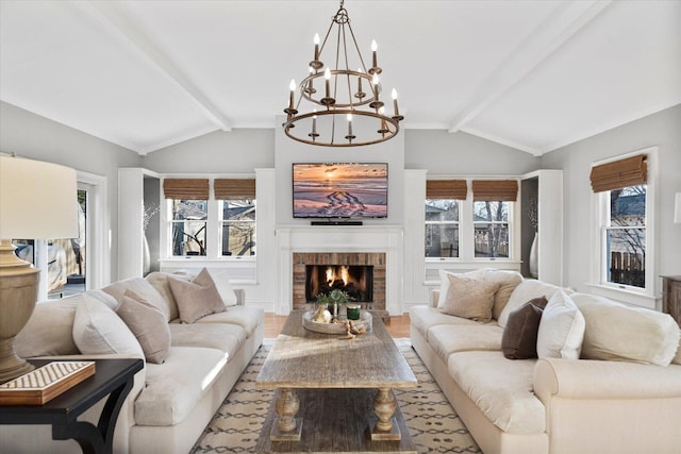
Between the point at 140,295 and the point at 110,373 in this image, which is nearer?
the point at 110,373

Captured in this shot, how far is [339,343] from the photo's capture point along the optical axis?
2664 mm

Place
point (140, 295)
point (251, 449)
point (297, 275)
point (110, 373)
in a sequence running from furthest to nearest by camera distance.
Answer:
point (297, 275) → point (140, 295) → point (251, 449) → point (110, 373)

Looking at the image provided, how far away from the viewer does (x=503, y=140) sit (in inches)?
241

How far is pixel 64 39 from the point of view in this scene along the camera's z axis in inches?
126

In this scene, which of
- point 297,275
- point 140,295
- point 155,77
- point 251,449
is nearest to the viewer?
point 251,449

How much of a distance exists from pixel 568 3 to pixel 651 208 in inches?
96.5

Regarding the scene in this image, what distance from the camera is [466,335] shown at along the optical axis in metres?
2.95

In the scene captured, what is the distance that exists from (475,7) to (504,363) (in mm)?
2634

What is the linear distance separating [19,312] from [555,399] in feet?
7.80

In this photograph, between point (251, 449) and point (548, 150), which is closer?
point (251, 449)

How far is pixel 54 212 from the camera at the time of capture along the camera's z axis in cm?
158

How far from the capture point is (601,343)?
213 cm

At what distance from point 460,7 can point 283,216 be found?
11.2 feet

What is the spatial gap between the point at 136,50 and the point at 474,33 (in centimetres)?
291

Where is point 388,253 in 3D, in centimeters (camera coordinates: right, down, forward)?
(68, 37, 557)

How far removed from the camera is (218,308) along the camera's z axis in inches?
143

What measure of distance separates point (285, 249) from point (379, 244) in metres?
1.31

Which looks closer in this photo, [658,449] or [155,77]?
[658,449]

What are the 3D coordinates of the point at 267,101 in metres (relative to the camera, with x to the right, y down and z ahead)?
(-0.94, -1.63, 5.12)

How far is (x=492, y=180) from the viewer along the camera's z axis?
6.23 meters

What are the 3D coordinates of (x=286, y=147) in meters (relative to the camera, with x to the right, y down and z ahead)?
(-0.76, -1.13, 5.61)

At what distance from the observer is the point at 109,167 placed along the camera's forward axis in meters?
5.44
